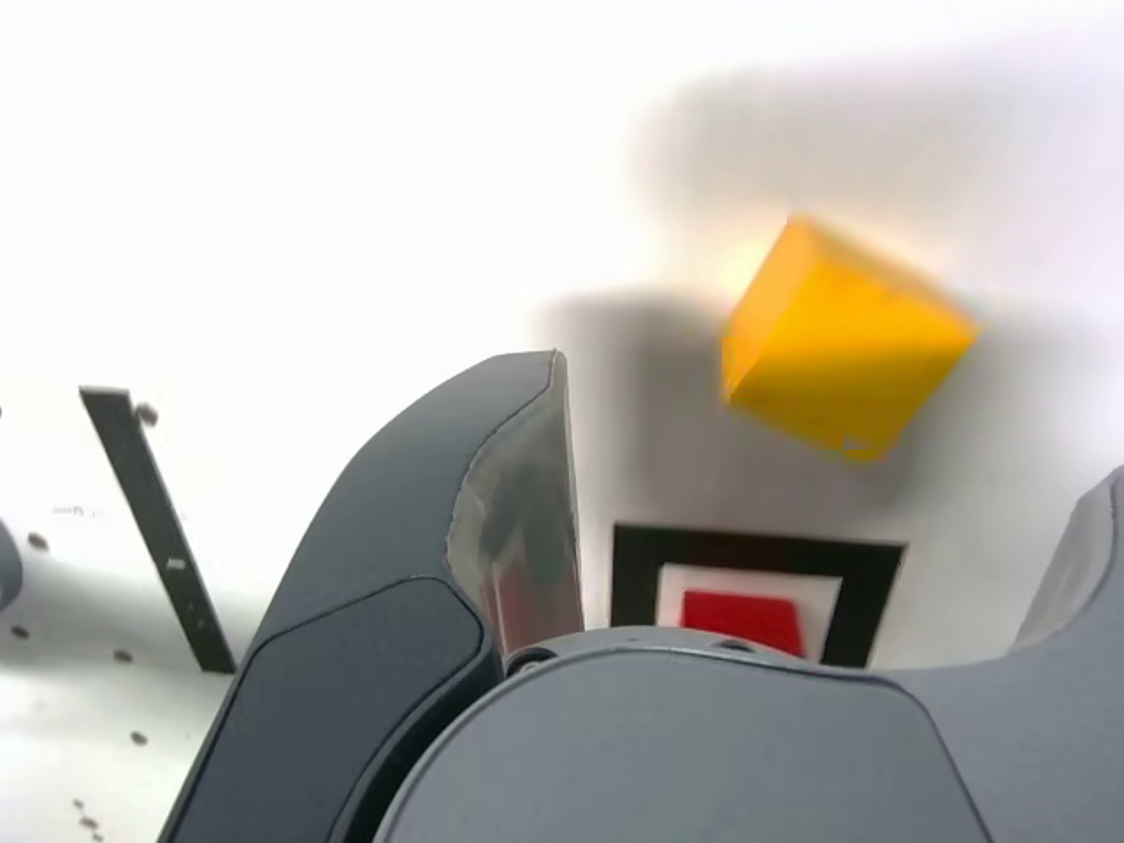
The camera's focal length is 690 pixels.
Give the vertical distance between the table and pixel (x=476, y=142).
0.0cm

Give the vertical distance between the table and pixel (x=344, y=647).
14.3cm

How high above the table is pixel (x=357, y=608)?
13.8cm

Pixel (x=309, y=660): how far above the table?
14.5cm

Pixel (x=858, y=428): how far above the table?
4.1cm

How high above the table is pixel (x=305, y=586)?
13.6cm

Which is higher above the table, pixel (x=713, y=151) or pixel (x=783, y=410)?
Pixel (x=783, y=410)

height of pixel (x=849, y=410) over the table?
4.0cm

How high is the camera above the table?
18.7cm

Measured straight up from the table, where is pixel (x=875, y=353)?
4.1cm

